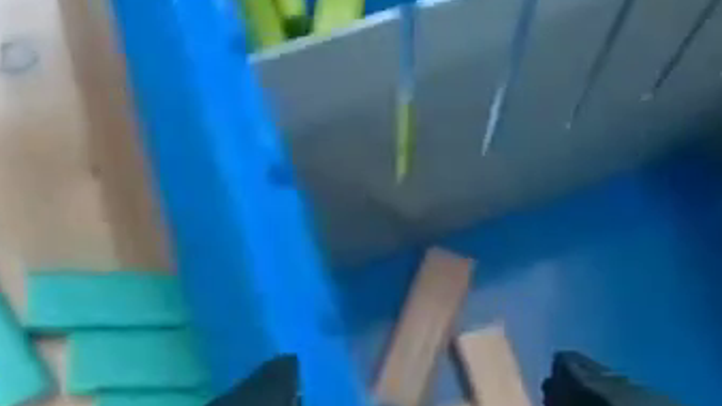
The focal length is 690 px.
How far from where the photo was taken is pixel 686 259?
0.295 m

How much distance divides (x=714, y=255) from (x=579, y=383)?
0.240 m

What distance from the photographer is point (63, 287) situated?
0.866ft

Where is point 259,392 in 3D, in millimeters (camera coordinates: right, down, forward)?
(-13, 24, 86)

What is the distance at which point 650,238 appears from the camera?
0.297m

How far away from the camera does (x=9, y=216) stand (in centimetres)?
27.1

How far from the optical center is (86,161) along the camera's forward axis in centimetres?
28.8

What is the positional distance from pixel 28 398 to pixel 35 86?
0.128 meters

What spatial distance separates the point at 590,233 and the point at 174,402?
18.6 cm

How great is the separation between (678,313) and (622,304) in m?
0.024

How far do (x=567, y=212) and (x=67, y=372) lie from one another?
21.3 cm

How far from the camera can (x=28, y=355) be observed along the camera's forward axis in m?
0.250

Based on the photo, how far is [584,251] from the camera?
0.294 metres

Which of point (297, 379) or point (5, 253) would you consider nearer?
point (297, 379)

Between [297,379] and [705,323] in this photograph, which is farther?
[705,323]

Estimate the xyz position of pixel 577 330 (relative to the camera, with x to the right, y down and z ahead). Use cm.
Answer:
(9.0, 5.3, 28.2)

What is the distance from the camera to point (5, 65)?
0.289 meters

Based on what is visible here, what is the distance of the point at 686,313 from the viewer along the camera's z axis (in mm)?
287

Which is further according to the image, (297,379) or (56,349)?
(56,349)

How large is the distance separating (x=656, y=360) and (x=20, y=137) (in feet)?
0.900

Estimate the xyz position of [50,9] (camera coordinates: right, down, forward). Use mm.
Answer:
(-134, -82, 307)
